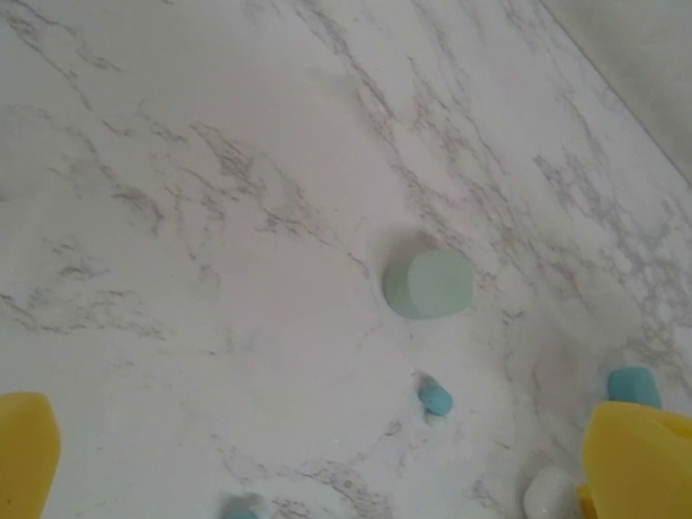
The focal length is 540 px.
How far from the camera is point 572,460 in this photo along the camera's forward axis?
431 mm

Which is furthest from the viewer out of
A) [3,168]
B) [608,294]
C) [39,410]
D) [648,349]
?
[648,349]

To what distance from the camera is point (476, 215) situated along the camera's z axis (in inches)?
15.89

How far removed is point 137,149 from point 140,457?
0.138 metres

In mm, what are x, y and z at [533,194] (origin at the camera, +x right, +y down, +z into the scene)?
(155, -54, 459)

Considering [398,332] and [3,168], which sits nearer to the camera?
[3,168]

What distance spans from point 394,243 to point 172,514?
0.198m

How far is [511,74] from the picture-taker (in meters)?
0.470

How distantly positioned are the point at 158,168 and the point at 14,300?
0.087 metres

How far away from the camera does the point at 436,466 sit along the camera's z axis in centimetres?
33.6

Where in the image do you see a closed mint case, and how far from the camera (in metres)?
(429, 283), 0.322 metres

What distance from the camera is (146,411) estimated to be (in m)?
0.231

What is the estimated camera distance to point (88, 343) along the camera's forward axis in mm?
220

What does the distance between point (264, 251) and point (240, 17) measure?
0.133 meters

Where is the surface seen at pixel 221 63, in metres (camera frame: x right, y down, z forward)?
(-0.067, -0.105, 0.284)

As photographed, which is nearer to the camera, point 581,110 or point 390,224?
point 390,224

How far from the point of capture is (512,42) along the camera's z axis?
0.480 m

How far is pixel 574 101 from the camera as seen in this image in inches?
21.10
